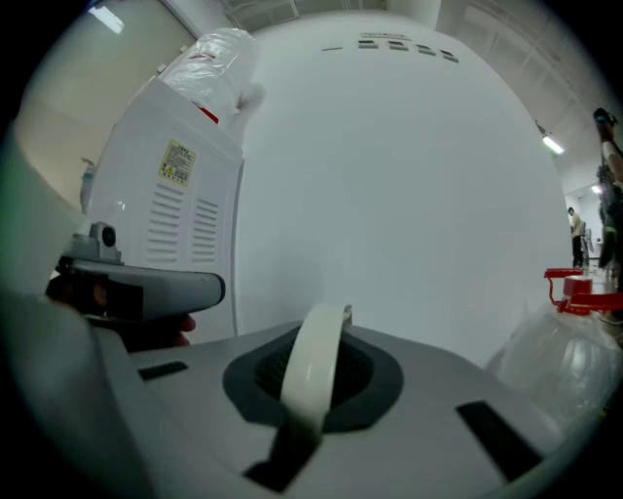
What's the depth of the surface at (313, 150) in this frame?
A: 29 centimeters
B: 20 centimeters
A
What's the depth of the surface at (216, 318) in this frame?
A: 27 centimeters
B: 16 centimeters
A
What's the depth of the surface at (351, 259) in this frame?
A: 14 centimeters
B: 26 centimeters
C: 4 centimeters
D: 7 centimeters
B
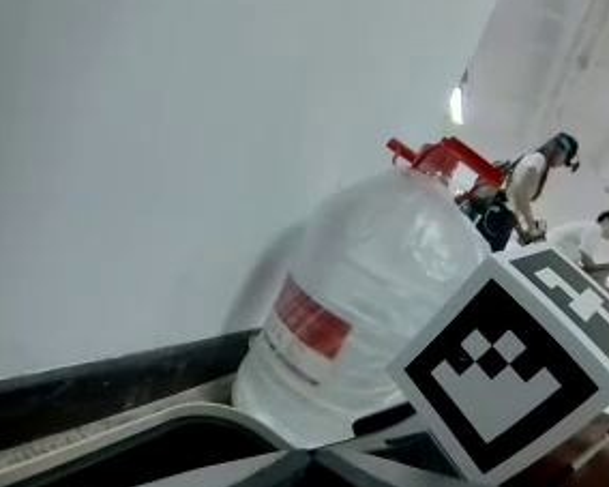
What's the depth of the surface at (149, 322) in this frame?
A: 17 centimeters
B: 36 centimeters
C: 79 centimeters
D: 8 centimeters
B
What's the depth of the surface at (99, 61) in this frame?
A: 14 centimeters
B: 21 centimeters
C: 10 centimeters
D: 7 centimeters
B
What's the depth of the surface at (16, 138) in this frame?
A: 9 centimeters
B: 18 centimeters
B
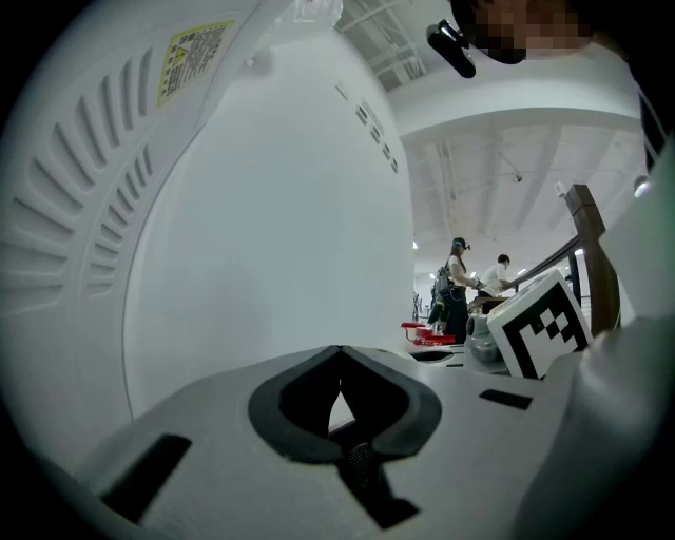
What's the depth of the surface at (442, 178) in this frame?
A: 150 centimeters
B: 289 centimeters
B
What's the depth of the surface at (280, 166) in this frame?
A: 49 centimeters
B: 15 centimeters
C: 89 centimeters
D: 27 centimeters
D
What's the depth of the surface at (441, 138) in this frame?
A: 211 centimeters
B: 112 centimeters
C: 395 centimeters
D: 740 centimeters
B
